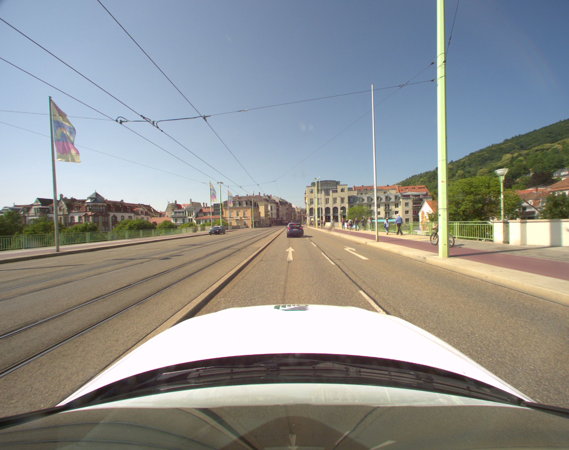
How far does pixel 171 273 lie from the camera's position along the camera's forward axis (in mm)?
6525

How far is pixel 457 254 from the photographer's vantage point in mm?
7981

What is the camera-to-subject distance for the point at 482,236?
1135cm

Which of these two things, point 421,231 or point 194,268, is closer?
point 194,268

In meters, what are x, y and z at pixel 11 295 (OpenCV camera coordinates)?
(-6.17, 1.58, 4.75)

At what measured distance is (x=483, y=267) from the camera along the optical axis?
582cm

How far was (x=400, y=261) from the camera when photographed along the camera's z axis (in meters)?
7.93

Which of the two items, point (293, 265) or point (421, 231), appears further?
point (421, 231)

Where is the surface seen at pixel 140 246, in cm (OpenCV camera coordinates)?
(-1298, 194, 1867)

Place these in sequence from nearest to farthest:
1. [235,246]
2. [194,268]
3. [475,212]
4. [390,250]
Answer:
[194,268] → [390,250] → [235,246] → [475,212]

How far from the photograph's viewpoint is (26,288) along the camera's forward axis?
526 centimetres

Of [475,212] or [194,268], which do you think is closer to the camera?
[194,268]

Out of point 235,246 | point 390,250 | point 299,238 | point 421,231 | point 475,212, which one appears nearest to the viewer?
point 390,250

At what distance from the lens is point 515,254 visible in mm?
7380

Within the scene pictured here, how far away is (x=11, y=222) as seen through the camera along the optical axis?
5969 cm

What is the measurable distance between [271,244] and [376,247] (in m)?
6.79

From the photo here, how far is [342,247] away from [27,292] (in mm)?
12198

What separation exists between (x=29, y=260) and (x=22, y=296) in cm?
1148

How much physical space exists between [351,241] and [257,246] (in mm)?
7511

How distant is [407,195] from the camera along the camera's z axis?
7668cm

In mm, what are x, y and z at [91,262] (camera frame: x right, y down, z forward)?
(-9105, 1770, 9840)

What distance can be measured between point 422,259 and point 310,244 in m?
7.55

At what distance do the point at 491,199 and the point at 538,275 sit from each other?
44926 mm
